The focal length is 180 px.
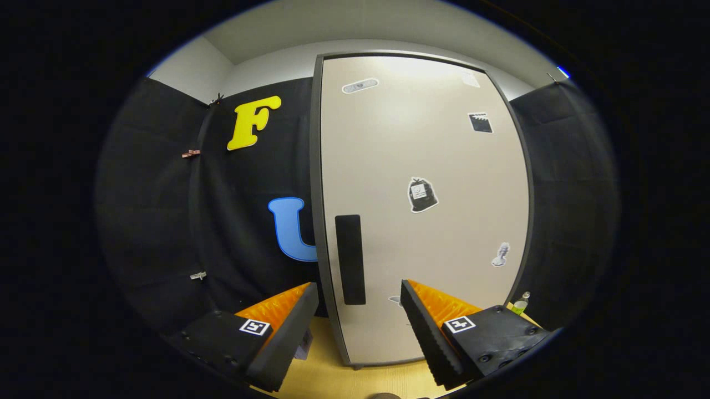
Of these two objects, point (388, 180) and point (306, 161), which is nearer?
point (388, 180)

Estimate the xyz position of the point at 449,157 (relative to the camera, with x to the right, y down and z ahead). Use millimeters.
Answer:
(131, -83, 234)

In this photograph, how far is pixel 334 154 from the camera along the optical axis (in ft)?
0.802

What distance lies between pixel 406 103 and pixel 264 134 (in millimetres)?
684

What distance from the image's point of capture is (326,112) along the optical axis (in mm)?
241

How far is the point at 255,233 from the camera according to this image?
2.220 feet

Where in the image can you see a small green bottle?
[520, 303]

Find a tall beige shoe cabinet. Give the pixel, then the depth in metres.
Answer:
(421, 166), 0.238 metres

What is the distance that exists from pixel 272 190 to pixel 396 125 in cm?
60.9

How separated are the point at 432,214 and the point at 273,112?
0.833 meters

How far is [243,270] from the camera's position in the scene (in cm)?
66.2

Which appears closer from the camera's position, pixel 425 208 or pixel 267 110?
pixel 425 208

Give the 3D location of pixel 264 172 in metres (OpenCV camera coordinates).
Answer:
(-0.402, -0.164, 0.677)

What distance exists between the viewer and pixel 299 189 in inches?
27.08

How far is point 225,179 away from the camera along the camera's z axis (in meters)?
0.656

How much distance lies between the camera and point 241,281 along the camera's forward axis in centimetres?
65.9

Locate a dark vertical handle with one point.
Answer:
(350, 259)

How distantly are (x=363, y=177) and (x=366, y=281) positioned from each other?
17.2 cm

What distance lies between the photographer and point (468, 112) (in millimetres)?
225
